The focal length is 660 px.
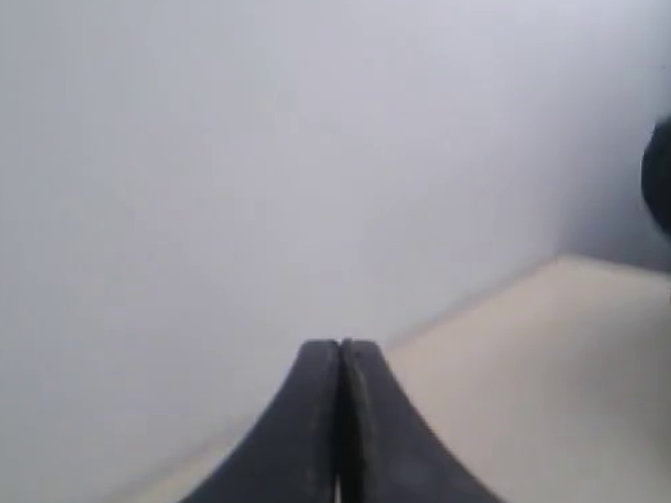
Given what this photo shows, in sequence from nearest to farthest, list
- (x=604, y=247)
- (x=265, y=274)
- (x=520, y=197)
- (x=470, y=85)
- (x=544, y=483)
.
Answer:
(x=544, y=483), (x=265, y=274), (x=470, y=85), (x=520, y=197), (x=604, y=247)

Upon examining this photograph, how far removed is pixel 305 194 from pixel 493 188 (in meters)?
0.324

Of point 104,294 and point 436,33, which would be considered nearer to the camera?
point 104,294

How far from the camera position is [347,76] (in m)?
0.732

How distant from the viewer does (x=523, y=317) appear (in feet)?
3.054

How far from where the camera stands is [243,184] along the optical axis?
686 millimetres

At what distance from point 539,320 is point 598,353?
0.389 ft

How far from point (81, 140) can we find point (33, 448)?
0.282 meters

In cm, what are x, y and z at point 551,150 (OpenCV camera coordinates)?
(32.4, -15.2, 99.2)

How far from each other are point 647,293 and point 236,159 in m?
0.632

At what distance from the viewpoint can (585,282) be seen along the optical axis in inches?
40.24

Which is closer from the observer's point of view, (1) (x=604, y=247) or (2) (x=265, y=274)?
(2) (x=265, y=274)

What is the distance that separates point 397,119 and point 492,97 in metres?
0.171

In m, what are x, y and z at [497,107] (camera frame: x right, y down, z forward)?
(0.221, -0.197, 0.897)

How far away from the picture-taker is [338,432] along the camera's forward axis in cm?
9.8

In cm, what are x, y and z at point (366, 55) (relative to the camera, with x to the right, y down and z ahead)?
(3.5, -22.2, 74.2)

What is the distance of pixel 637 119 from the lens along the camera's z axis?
1.113 m

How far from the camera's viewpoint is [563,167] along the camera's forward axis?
1.022 metres

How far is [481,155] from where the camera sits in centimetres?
90.2

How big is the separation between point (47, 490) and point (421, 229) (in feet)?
1.665

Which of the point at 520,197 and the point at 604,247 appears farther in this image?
the point at 604,247

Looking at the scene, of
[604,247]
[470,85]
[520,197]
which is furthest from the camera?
[604,247]

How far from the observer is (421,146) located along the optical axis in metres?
0.829
